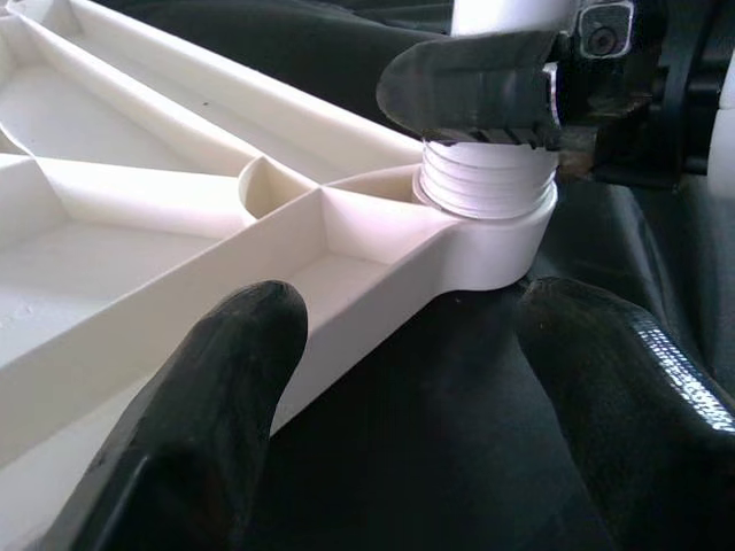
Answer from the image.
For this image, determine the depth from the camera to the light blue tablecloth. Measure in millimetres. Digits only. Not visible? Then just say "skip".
skip
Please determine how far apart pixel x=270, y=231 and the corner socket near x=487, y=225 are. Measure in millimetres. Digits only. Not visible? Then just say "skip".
64
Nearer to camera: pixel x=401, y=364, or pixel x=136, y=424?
pixel x=136, y=424
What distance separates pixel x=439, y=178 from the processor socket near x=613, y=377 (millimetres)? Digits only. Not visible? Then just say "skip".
skip
